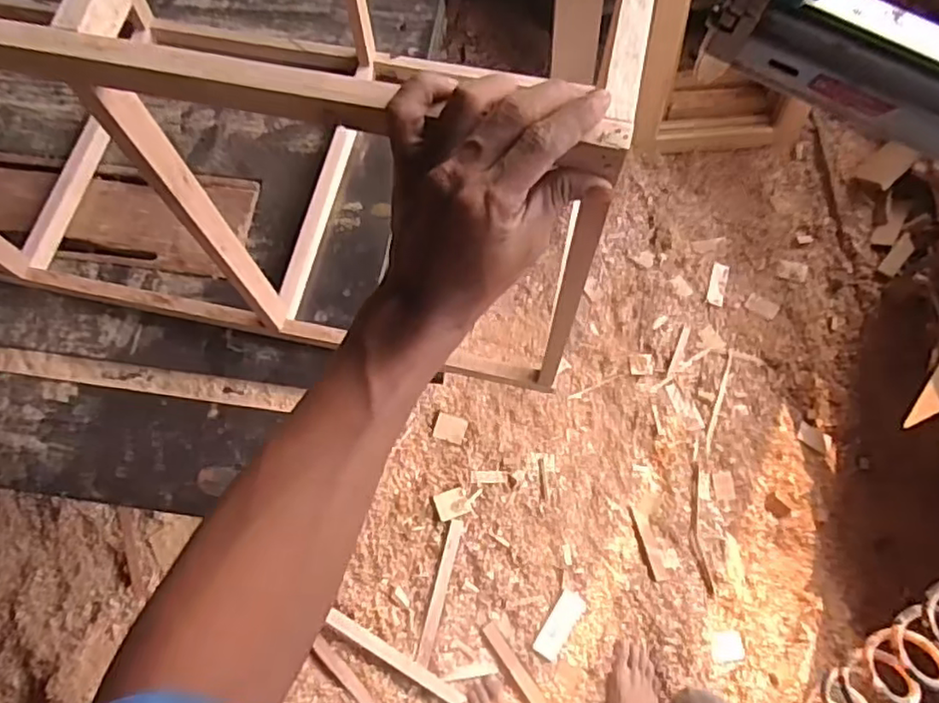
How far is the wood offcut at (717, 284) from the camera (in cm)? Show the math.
Endpoints: (721, 263), (713, 305)
Actual size ~ 9.9 cm
Apparent size = sqrt((721 - 713)**2 + (305 - 263)**2) = 43 px
Focal length ~ 660 px
Depth = focal length * actual size / apparent size = 660 * 9.9 / 43 = 152.0 cm
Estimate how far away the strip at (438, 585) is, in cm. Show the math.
Endpoints: (459, 519), (420, 665)
Actual size ~ 29.2 cm
Apparent size = sqrt((459 - 420)**2 + (665 - 519)**2) = 151 px
Depth = focal length * actual size / apparent size = 660 * 29.2 / 151 = 127.6 cm
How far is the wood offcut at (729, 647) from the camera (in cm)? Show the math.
Endpoints: (710, 649), (744, 649)
Actual size ~ 6.3 cm
Apparent size = 744 - 710 = 34 px
Depth = focal length * actual size / apparent size = 660 * 6.3 / 34 = 122.3 cm
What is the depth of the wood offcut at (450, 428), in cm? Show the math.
Endpoints: (434, 424), (465, 433)
Actual size ~ 6.9 cm
Apparent size = sqrt((465 - 434)**2 + (433 - 424)**2) = 32 px
Depth = focal length * actual size / apparent size = 660 * 6.9 / 32 = 142.3 cm
